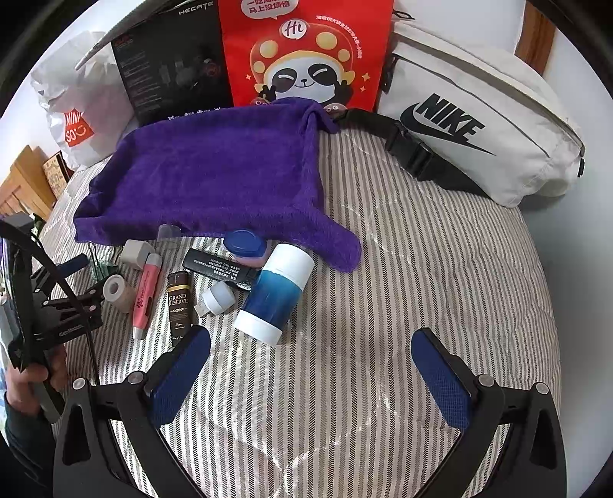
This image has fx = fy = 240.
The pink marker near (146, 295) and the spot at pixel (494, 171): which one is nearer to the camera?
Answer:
The pink marker near (146, 295).
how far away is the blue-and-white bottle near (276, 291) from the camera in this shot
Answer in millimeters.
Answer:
167 mm.
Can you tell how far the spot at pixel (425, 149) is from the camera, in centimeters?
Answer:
23.9 cm.
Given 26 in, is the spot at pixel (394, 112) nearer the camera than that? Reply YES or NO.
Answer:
YES.
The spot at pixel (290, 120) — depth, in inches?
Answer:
11.4 in.
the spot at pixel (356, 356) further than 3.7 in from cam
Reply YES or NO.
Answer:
YES.
